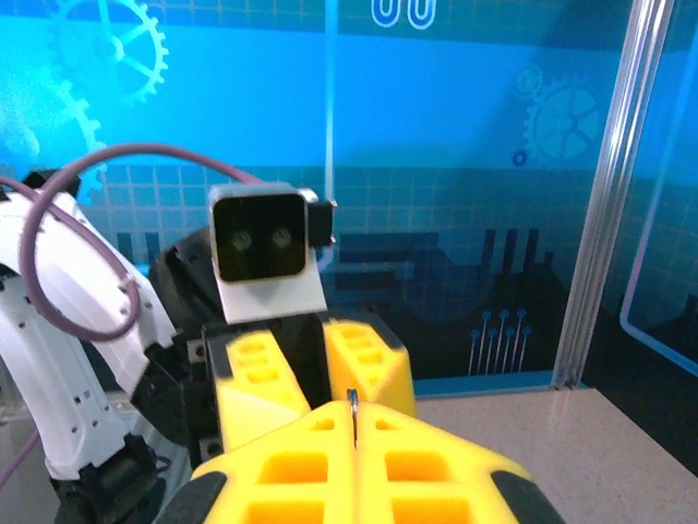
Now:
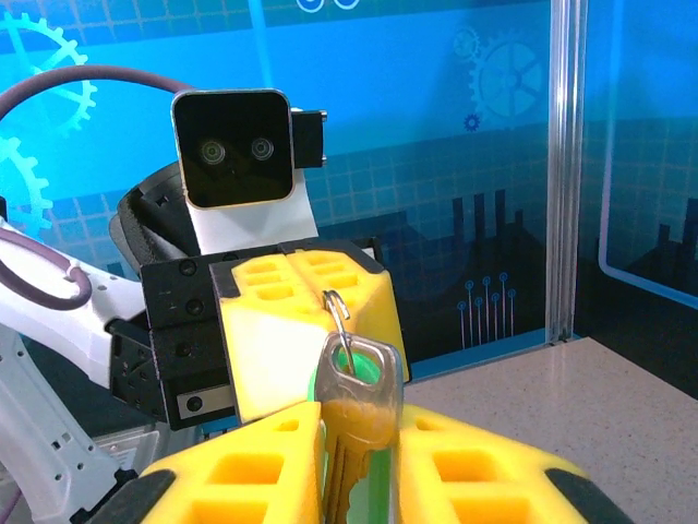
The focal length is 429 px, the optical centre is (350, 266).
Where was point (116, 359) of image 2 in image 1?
moved
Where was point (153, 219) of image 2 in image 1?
moved
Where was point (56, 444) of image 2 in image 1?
[77, 399]
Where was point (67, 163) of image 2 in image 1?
[127, 131]
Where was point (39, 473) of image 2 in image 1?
[59, 423]
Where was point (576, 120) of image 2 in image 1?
[624, 174]
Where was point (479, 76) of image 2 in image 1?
[535, 115]
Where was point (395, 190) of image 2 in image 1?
[432, 211]
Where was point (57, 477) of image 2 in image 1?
[73, 430]
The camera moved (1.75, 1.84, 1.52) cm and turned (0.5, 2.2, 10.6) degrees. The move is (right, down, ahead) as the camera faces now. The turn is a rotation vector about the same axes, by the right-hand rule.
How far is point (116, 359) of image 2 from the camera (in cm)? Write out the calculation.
Same point in image 1: it moved, so can't triangulate
Estimated depth ≈ 27.2 cm
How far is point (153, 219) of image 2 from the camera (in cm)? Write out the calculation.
Same point in image 1: it moved, so can't triangulate
Estimated depth ≈ 22.5 cm
